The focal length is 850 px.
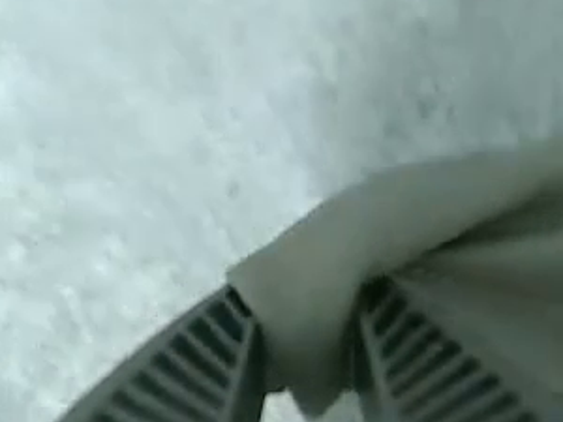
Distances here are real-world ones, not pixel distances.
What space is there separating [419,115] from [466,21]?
3.5cm

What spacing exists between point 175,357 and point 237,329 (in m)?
0.012

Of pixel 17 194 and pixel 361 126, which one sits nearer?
pixel 361 126

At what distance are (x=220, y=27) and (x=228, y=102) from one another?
2.7 centimetres

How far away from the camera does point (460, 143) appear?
0.274 meters

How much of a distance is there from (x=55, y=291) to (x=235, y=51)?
0.104 metres

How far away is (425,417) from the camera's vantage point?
9.9 cm

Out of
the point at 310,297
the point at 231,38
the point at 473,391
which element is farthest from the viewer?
the point at 231,38

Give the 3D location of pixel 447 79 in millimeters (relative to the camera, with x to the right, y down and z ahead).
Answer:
(55, -44, 275)

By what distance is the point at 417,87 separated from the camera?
278 millimetres

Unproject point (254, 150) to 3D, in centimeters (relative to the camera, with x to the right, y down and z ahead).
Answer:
(-0.9, -2.1, 29.1)

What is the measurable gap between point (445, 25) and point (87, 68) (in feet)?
0.419

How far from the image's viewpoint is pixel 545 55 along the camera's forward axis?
0.878ft

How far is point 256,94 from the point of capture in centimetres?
29.1

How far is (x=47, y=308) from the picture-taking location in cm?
30.7

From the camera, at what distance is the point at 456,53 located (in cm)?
27.5

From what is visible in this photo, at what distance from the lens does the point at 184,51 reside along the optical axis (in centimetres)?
29.8

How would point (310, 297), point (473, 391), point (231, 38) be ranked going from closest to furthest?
point (473, 391), point (310, 297), point (231, 38)

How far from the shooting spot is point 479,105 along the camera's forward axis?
27.3cm

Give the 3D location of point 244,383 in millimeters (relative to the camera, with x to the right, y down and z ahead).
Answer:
(-4, 22, 111)

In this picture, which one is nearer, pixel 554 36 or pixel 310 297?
pixel 310 297

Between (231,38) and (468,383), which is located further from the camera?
(231,38)
